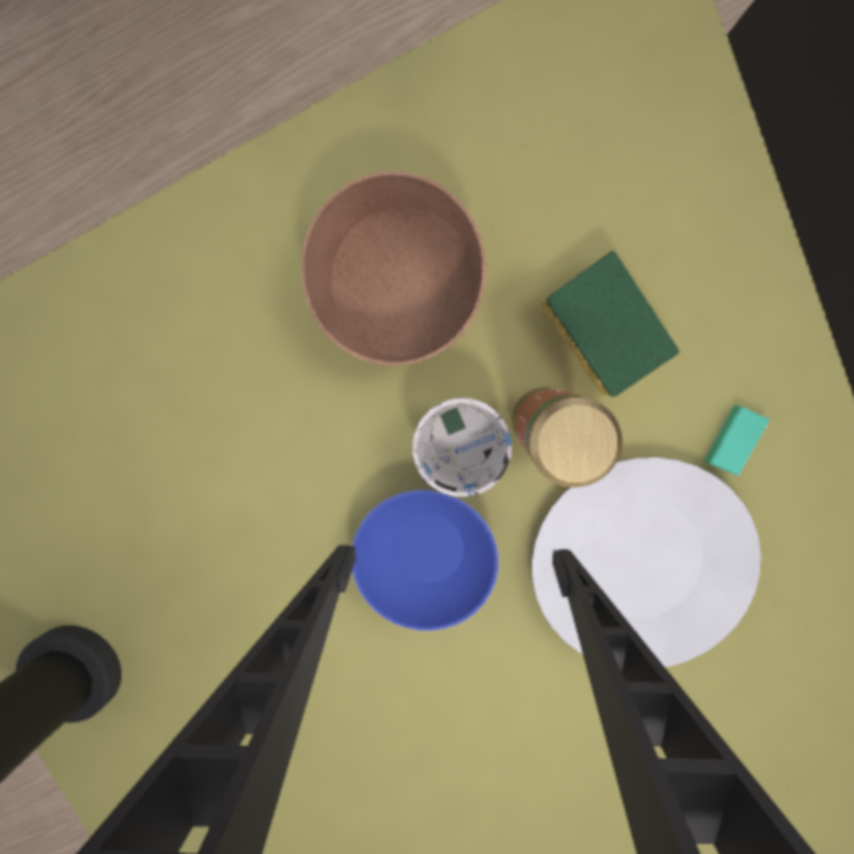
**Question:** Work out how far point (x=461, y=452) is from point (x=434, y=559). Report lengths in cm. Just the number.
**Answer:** 9.9

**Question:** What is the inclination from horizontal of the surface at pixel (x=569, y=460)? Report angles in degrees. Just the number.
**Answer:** 0

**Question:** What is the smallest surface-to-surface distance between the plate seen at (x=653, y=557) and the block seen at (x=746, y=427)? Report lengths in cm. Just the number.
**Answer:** 0.9

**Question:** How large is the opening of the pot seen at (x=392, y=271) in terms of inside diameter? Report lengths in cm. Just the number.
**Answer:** 12.4

